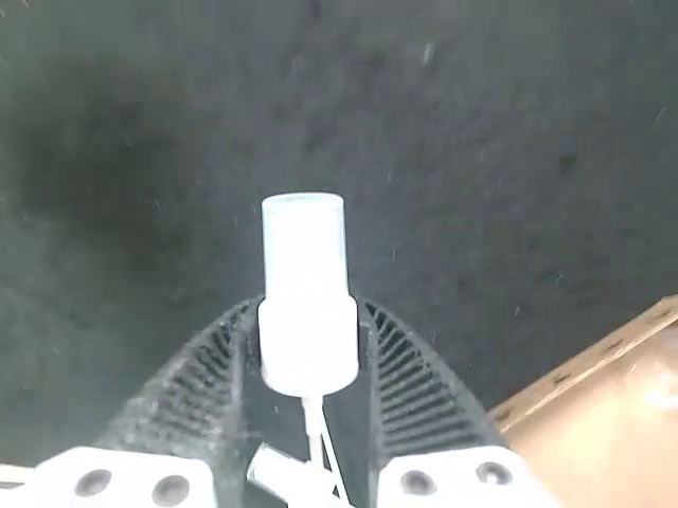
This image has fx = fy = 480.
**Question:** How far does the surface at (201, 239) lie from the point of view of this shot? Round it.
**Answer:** Close to 27cm.

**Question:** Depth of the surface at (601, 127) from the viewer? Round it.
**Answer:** About 29cm.

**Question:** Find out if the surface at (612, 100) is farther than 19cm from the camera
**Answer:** Yes.

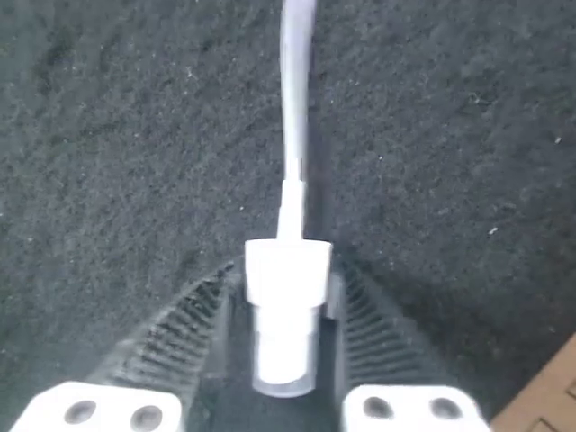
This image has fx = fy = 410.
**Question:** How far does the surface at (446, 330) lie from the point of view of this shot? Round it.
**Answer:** Close to 12cm.

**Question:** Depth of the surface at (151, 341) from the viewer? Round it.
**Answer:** About 9cm.

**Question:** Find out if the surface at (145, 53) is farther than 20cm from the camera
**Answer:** No.

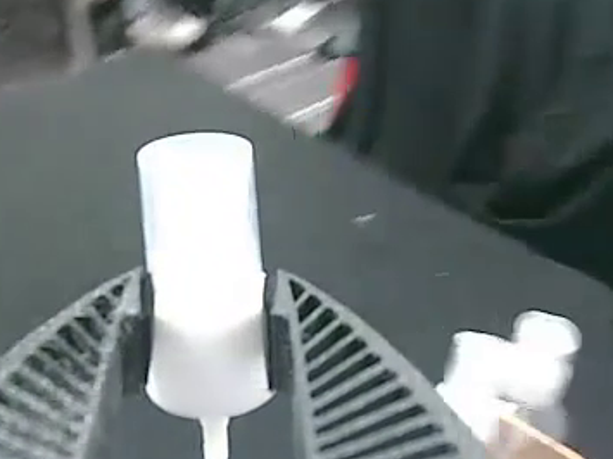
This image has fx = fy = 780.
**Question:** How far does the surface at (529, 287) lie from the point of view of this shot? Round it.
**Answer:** Close to 52cm.

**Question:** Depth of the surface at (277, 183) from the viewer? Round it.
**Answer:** About 59cm.

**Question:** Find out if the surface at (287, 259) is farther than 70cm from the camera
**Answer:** No.

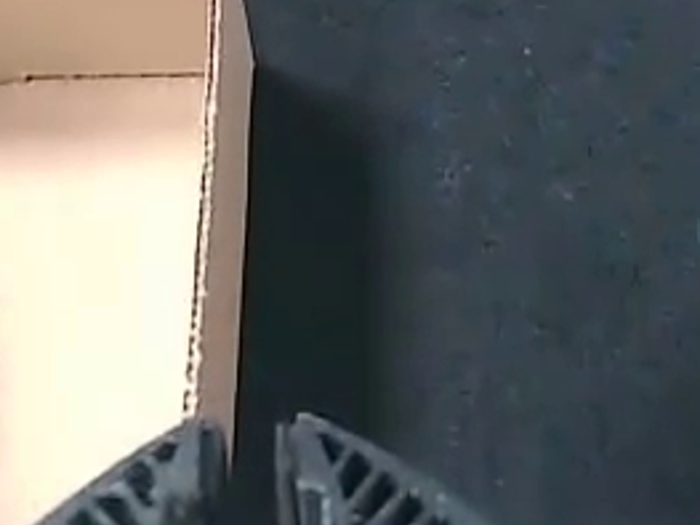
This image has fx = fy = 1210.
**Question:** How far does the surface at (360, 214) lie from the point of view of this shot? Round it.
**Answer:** Close to 24cm.

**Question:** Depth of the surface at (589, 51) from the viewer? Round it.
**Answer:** About 26cm.

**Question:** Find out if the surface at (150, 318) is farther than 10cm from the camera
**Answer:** Yes.

